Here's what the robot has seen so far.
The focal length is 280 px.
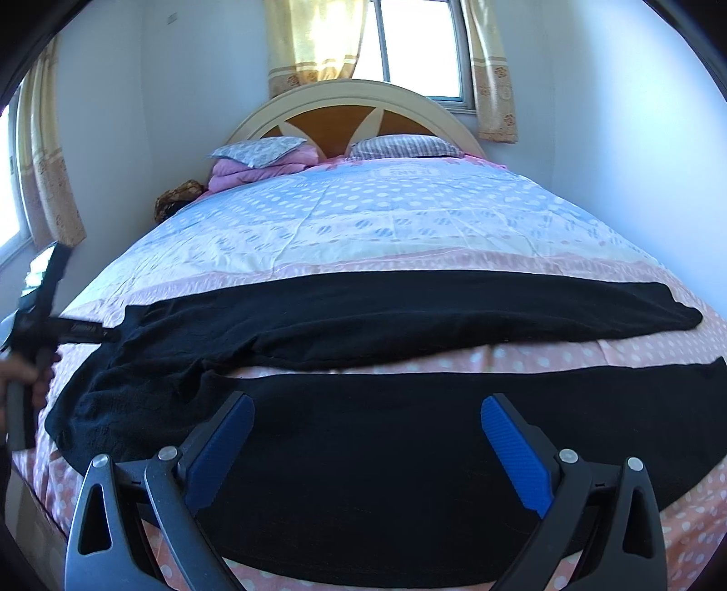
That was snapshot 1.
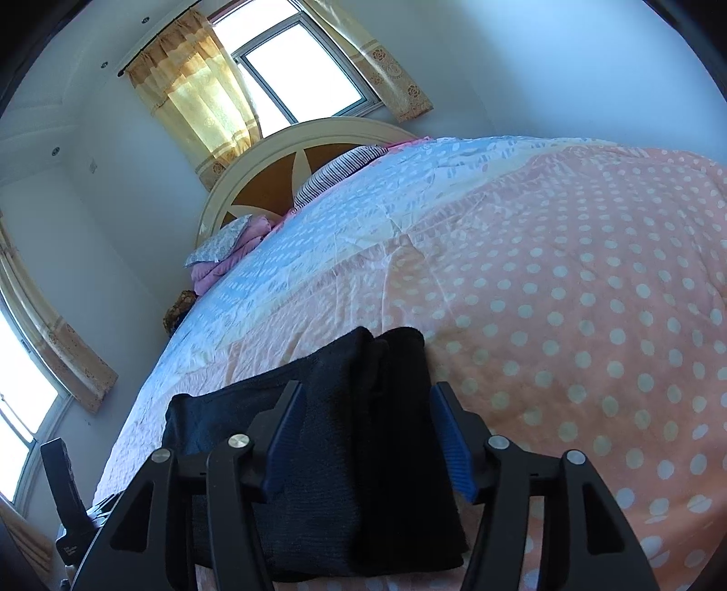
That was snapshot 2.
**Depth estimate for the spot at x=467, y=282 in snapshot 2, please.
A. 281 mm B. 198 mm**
B. 198 mm

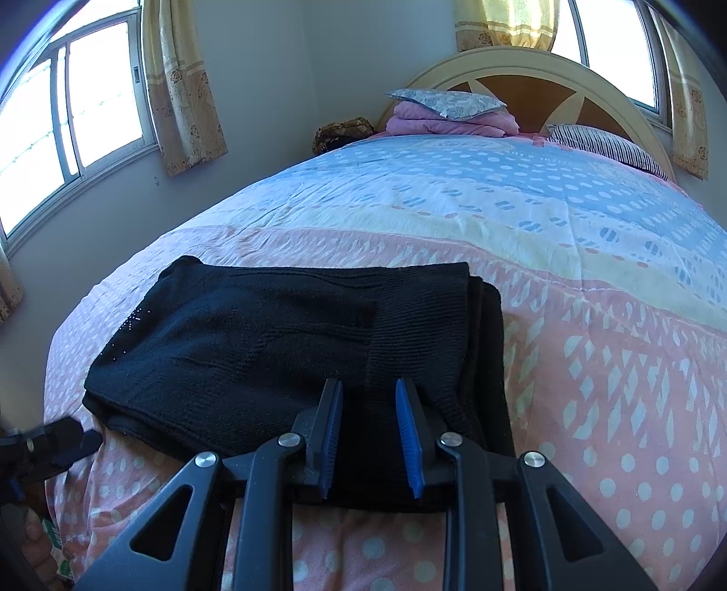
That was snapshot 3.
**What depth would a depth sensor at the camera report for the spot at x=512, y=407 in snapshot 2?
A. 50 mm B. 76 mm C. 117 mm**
C. 117 mm

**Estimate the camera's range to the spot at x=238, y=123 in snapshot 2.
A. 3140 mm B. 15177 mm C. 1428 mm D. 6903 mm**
C. 1428 mm

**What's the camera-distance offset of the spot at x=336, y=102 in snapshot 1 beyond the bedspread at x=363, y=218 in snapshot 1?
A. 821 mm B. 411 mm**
A. 821 mm

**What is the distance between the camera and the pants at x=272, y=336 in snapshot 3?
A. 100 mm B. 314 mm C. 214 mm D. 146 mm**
D. 146 mm

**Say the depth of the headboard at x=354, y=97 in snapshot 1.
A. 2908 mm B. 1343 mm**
B. 1343 mm

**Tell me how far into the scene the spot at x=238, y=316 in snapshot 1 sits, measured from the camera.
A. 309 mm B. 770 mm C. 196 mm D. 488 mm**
A. 309 mm

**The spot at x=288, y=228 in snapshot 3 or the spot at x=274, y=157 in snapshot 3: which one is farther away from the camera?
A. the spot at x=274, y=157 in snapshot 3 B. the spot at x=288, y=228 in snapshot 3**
A. the spot at x=274, y=157 in snapshot 3

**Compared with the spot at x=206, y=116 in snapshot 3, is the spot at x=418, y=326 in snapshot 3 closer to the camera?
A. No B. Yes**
B. Yes

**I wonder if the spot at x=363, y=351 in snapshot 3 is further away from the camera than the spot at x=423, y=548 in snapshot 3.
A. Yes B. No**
A. Yes

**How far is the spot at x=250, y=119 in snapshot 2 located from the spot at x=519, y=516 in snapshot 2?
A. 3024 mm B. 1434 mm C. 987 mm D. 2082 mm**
D. 2082 mm

